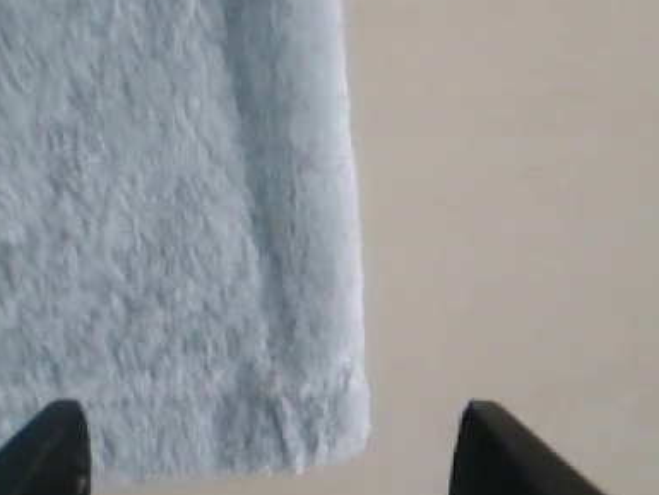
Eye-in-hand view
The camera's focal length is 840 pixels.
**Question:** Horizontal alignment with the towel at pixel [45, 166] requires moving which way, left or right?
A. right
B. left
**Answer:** B

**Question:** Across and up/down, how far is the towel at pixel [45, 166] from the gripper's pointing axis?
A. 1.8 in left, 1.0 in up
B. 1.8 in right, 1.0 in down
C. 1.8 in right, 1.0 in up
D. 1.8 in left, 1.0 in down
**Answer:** A

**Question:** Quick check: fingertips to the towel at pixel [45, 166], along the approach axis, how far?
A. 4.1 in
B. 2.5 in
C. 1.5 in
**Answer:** B

